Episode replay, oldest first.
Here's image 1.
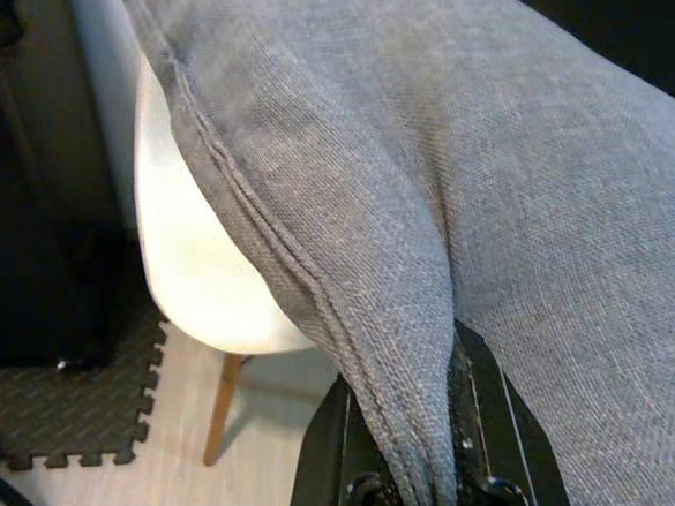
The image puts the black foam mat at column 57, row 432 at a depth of 81.3 cm.
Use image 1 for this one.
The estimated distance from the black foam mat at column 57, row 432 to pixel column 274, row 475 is 37.9 cm.
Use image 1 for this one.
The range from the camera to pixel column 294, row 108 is 11.6 cm.
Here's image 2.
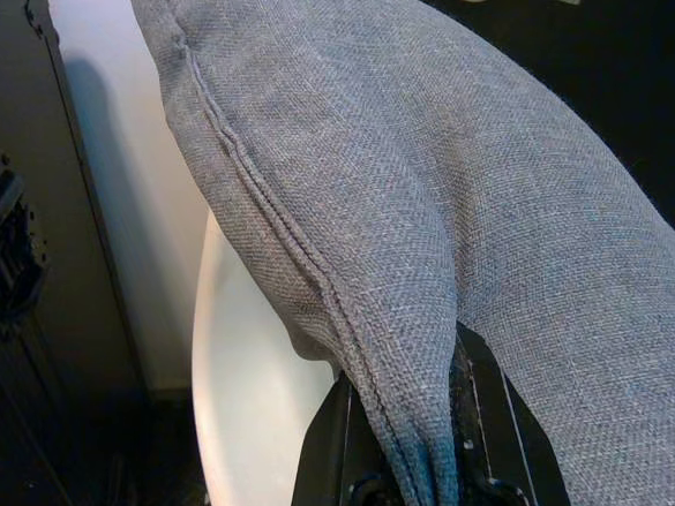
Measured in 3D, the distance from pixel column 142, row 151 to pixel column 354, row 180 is 59.1 cm.
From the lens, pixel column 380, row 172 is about 10.1 cm away.
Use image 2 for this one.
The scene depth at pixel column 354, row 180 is 9.9 cm.
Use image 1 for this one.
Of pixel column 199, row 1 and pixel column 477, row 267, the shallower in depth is pixel column 477, row 267.
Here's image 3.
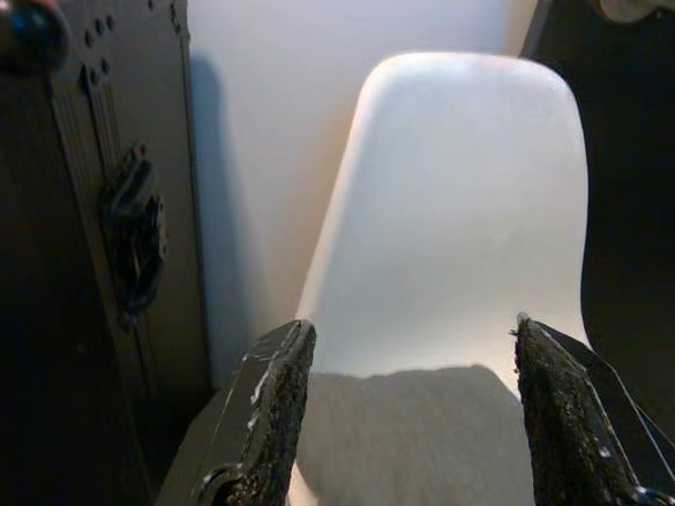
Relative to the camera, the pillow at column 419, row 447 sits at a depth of 39.7 cm.
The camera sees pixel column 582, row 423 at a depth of 7.3 cm.
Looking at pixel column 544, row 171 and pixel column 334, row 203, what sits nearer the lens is pixel column 334, row 203.
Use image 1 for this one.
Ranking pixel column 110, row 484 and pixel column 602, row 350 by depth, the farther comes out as pixel column 110, row 484.
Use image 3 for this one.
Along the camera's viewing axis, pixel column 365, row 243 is 47.0 cm out.
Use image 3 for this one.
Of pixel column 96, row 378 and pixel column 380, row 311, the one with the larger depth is pixel column 380, row 311.
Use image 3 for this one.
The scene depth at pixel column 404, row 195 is 47.1 cm.
